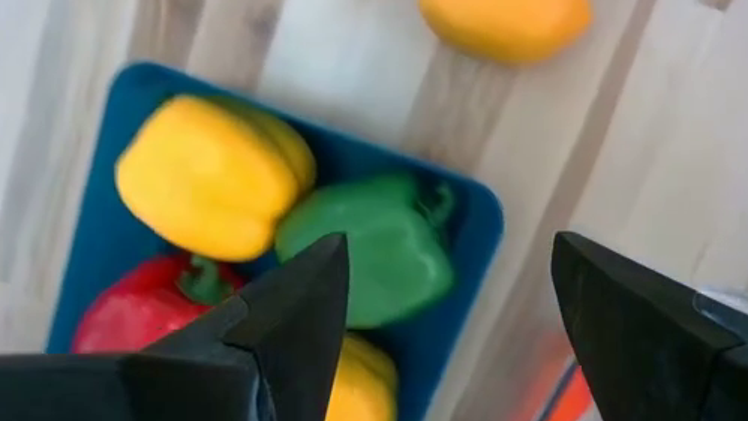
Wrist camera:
[request] Straight-line distance, gripper fingertips to the red pepper at (173, 286)?
A) 19 cm
B) 11 cm
[reply] A) 19 cm
[request] How much do the fingers need to go left or right to get in line with the blue tray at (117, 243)?
A) 16 cm right
B) 16 cm left
[reply] B) 16 cm left
[request] How much farther forward along the gripper's axis is the green pepper at (376, 207) than the fingertips?
A) 10 cm
B) 21 cm
[reply] A) 10 cm
[request] am i left of the green pepper at (376, 207)
A) No
B) Yes
[reply] A) No
[request] Suppose you drive the end effector forward by 19 cm. Would you still come up short of the blue tray?
A) No
B) Yes
[reply] A) No
